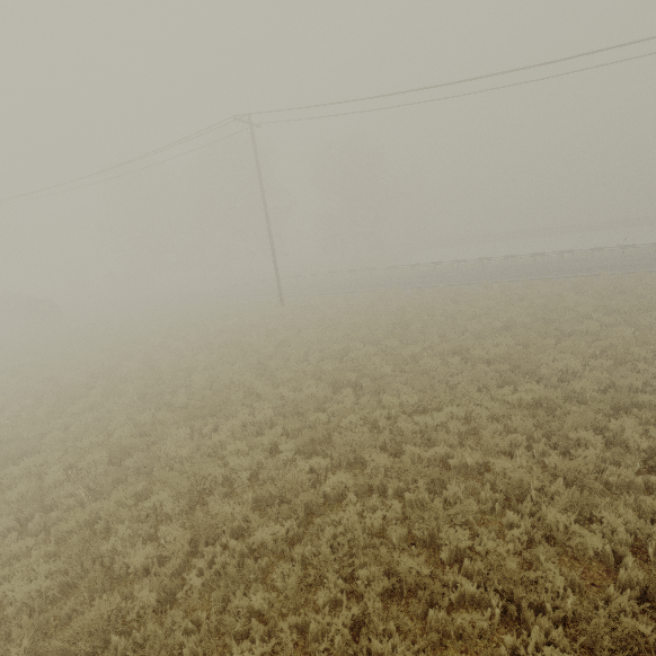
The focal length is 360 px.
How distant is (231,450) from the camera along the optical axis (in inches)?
336

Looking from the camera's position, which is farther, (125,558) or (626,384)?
(626,384)

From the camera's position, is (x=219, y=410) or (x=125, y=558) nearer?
(x=125, y=558)

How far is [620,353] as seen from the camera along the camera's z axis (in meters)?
10.8

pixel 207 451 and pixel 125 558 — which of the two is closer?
pixel 125 558

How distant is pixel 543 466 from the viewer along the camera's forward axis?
292 inches

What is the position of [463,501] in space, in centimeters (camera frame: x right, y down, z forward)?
(239, 306, 630)

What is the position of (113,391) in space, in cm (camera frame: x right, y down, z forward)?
(-806, 240, 1333)

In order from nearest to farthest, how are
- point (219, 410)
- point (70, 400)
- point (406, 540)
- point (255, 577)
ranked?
point (255, 577)
point (406, 540)
point (219, 410)
point (70, 400)

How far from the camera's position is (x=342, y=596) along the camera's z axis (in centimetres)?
501

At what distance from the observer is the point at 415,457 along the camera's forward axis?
7178 mm

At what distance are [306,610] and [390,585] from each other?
51.0 inches

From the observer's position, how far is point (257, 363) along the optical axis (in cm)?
1527

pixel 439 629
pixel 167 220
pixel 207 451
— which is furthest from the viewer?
pixel 167 220

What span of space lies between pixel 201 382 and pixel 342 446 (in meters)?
6.92

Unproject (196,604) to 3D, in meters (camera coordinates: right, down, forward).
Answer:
(-2.03, 4.26, 5.37)

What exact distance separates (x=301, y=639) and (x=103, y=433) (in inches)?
344

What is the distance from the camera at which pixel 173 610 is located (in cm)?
505
